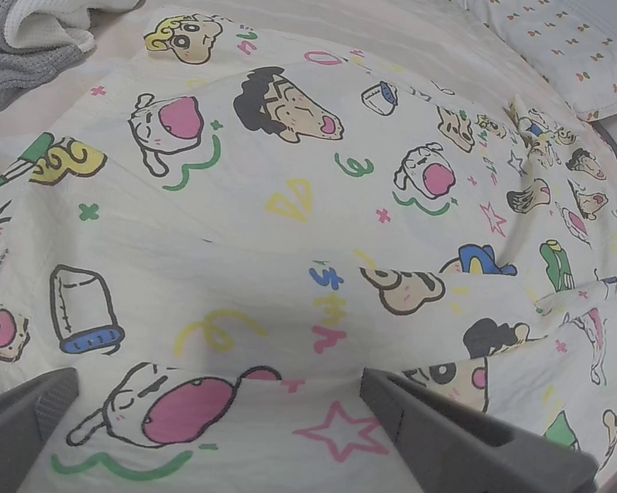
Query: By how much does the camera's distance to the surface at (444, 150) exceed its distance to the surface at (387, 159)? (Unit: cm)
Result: 3.0 cm
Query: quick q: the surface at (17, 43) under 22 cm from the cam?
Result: Yes
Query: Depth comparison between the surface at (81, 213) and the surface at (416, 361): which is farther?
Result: The surface at (416, 361)
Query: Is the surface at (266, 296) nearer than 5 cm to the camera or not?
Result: No
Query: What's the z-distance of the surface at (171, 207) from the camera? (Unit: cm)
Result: 9.8 cm
